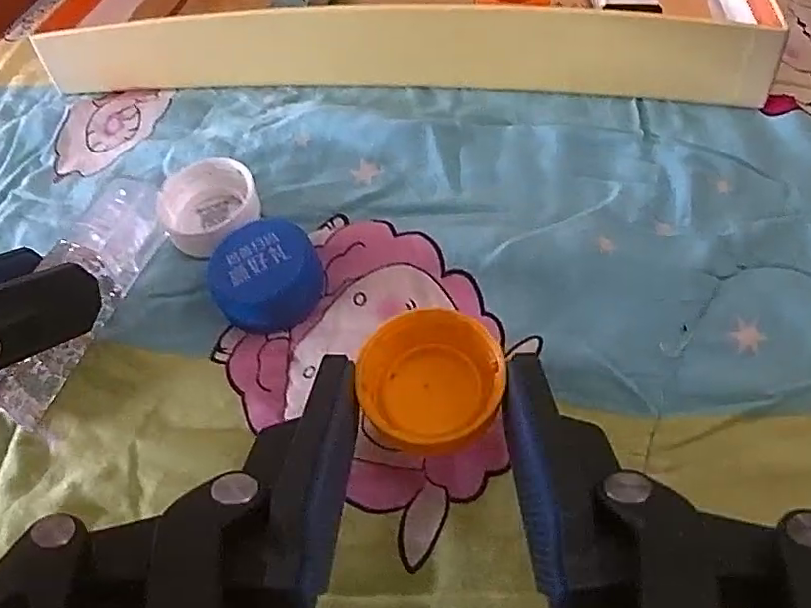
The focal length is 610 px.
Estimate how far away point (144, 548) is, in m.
0.069
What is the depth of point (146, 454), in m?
0.131
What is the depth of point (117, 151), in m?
0.209
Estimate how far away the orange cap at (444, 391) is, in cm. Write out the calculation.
Actual size ≈ 3.1 cm
Endpoints: (379, 326), (483, 430)
Size in the image = √((483 − 379)² + (430 − 326)²) = 147 px
Distance = focal length × actual size ÷ size in the image = 610 × 3.1 ÷ 147 = 12.9 cm
